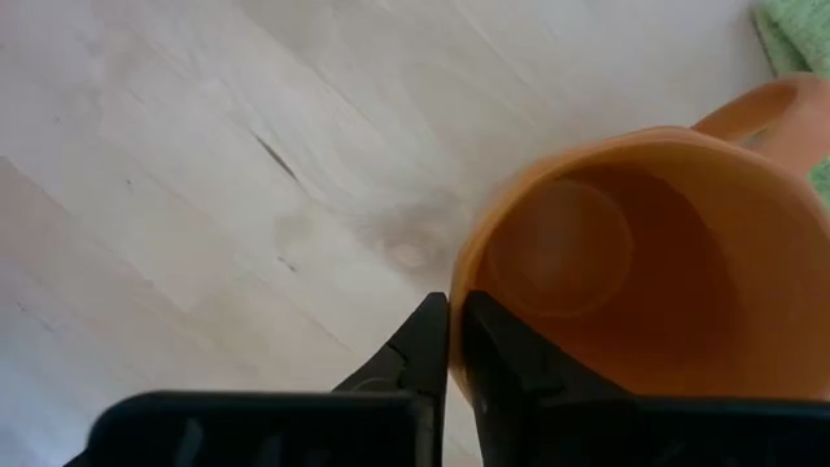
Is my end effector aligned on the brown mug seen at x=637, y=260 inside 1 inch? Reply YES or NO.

NO.

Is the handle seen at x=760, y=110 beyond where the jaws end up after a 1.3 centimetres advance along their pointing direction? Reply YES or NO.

YES.

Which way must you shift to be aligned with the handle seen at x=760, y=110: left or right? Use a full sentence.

From the hand's current position, the handle seen at x=760, y=110 is to the right.

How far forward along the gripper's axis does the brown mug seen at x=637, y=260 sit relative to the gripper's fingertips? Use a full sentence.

Along the gripper's pointing direction, the brown mug seen at x=637, y=260 lies ahead of the fingertips by 52 millimetres.

